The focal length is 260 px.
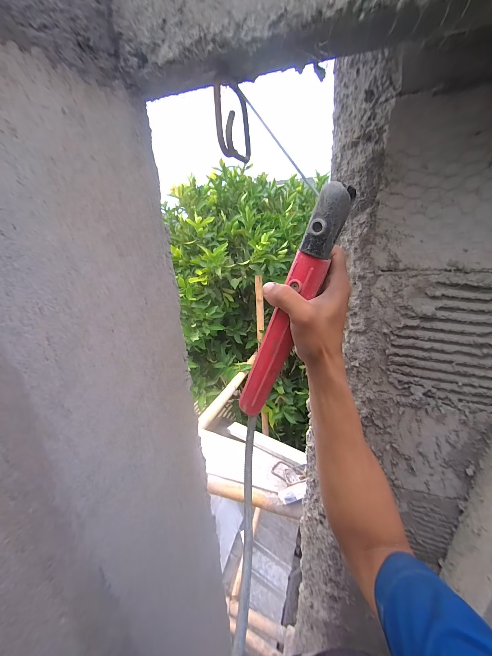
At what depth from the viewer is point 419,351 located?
383 millimetres

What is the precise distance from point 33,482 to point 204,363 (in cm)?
262.8

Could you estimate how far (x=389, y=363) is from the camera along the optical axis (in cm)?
40.6

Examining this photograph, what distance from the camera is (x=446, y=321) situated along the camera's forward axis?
0.36 metres

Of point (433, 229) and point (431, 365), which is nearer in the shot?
point (433, 229)

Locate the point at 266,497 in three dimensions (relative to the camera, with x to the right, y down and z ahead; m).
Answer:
(0.090, 0.751, 1.131)

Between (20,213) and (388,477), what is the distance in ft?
2.13

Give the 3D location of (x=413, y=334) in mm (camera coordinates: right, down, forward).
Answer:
(246, 10, 375)

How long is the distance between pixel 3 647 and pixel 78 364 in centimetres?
23.8

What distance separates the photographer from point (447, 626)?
197mm

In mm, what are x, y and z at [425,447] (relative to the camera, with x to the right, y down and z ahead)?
(308, 205, 438)

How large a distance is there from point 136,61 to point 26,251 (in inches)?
9.06

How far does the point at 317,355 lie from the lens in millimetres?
263

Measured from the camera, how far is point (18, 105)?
0.633ft

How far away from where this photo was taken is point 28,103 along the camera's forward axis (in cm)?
19.9

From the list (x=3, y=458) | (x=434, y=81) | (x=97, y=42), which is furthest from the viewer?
(x=434, y=81)

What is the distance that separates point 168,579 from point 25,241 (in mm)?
589

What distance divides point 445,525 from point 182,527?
1.645 feet

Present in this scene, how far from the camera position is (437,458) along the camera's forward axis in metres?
0.44

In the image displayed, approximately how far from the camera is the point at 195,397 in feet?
7.94

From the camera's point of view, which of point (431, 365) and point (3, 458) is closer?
point (3, 458)

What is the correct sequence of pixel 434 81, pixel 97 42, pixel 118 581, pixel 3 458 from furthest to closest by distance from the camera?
pixel 118 581
pixel 434 81
pixel 97 42
pixel 3 458

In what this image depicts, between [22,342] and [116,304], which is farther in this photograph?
[116,304]
